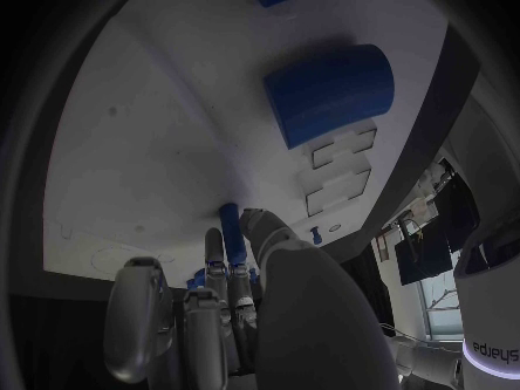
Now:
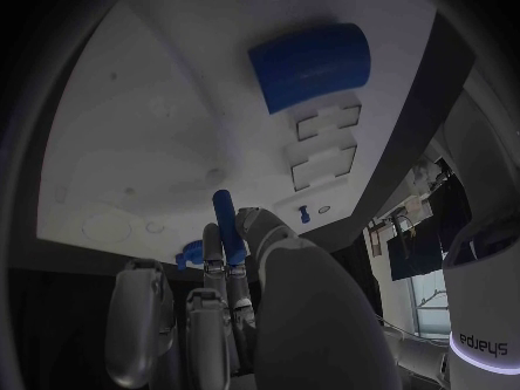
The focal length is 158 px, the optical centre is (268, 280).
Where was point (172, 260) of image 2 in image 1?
[183, 285]
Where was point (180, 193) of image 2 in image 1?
[192, 227]
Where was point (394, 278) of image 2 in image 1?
[403, 282]
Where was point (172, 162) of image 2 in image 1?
[183, 198]
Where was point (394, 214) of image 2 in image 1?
[400, 218]
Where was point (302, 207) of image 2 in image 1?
[314, 229]
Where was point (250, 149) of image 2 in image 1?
[262, 178]
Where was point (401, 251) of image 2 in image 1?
[409, 255]
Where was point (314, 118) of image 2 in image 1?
[330, 146]
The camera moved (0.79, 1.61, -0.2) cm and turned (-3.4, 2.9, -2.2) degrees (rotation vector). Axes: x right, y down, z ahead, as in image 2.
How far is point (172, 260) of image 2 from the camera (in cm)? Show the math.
In image 1: (183, 285)
Lens distortion: too large to triangulate
Estimated depth ≈ 27.1 cm
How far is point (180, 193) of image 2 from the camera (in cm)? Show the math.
In image 1: (192, 227)
Lens distortion: too large to triangulate
Estimated depth ≈ 12.4 cm
